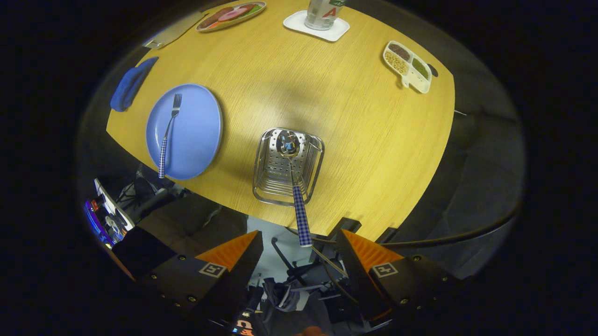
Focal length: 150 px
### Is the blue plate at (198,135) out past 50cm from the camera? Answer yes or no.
no

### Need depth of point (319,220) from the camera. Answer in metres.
It's about 0.321m away.

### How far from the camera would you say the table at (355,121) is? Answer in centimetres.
That's 26.2cm.

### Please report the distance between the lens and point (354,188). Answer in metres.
Looks like 0.302m.

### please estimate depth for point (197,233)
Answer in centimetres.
The camera is 34.0cm from point (197,233).

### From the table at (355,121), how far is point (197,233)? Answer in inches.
I'd say 20.5in.

